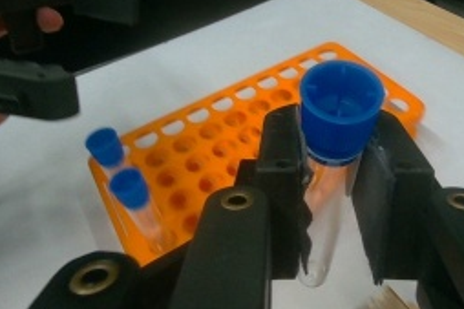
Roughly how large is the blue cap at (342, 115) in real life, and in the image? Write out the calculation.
Physical size ≈ 2.1 cm
Opposite edges: (342, 61), (342, 163)
Size in pixels = 163 − 61 = 102 px
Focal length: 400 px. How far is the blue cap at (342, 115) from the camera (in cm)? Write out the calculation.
Distance = focal length × physical size / size in pixels = 400 × 2.1 / 102 = 8.2 cm
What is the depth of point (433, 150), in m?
0.35
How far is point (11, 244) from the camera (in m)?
0.30
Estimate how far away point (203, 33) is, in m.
0.50
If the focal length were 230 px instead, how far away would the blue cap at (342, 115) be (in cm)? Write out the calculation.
Distance = focal length × physical size / size in pixels = 230 × 2.1 / 102 = 4.7 cm
